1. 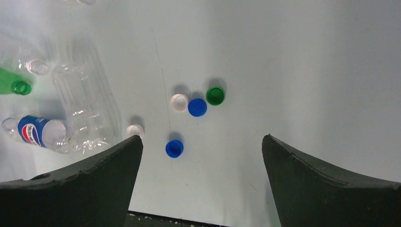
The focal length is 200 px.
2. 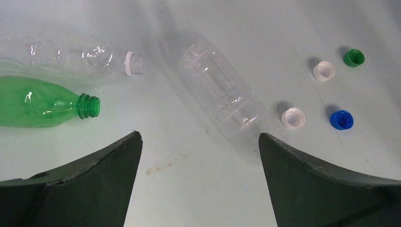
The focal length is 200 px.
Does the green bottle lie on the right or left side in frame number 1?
Left.
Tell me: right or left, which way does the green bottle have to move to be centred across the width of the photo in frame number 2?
Right.
